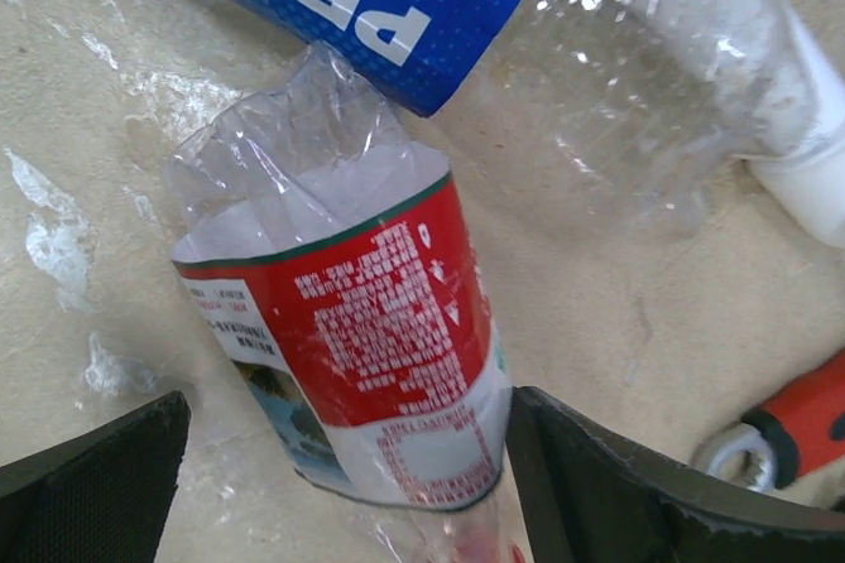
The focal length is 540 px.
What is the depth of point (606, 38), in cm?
14.4
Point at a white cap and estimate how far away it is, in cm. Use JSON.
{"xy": [841, 183], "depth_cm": 15.1}
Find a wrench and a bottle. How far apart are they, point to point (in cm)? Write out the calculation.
Wrench: at (841, 404), depth: about 19.3 cm
Bottle: at (641, 88), depth: about 15.6 cm
Gap in the image plane: about 13.3 cm
Depth gap = 19.3 - 15.6 = 3.7 cm
Straight-line distance = sqrt(gap in the image plane^2 + depth gap^2) = sqrt(13.3^2 + 3.7^2) = 13.8 cm
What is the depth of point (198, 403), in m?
0.156
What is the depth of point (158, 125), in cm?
13.6
